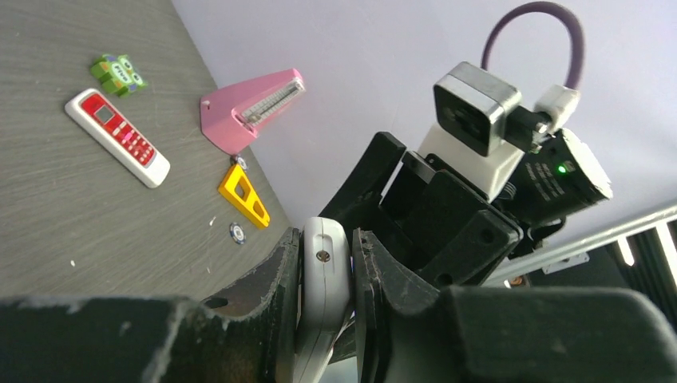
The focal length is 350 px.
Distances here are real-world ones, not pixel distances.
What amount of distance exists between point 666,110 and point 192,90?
0.981 meters

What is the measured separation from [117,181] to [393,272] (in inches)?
16.59

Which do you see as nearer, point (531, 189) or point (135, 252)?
point (531, 189)

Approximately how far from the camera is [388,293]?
79mm

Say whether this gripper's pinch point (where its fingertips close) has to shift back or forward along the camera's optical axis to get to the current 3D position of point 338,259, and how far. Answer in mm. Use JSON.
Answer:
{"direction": "back", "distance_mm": 28}

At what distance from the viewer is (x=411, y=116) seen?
2.585ft

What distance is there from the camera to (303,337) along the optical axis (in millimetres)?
113

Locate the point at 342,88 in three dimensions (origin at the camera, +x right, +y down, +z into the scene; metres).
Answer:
(0.008, -0.239, 0.792)

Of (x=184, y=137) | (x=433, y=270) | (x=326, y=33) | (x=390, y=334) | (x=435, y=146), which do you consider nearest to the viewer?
(x=390, y=334)

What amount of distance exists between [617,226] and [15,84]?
3.509 ft

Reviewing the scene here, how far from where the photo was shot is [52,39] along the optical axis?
1.341ft

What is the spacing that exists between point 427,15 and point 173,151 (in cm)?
58.1

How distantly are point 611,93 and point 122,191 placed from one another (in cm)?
92.4

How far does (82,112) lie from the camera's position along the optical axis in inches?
15.12

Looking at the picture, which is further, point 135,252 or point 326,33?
point 326,33

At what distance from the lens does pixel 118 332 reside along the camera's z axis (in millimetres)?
31

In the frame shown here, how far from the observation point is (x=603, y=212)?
78.8 centimetres

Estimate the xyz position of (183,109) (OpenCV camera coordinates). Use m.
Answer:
(-0.276, -0.147, 0.610)

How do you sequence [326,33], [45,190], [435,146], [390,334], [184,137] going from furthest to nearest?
[326,33]
[184,137]
[45,190]
[435,146]
[390,334]

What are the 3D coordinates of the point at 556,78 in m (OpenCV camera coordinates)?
(0.465, -0.243, 0.730)

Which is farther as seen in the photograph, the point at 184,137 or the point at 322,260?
the point at 184,137

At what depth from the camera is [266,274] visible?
0.093 metres

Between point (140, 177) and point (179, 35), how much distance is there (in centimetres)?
42.9

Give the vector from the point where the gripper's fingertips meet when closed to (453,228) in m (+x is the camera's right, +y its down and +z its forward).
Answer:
(0.072, 0.004, 0.059)

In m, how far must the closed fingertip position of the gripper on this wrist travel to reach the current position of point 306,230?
0.021

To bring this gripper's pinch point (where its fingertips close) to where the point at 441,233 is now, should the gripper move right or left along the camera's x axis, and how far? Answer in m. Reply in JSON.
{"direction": "right", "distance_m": 0.067}

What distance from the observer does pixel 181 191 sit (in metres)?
0.510
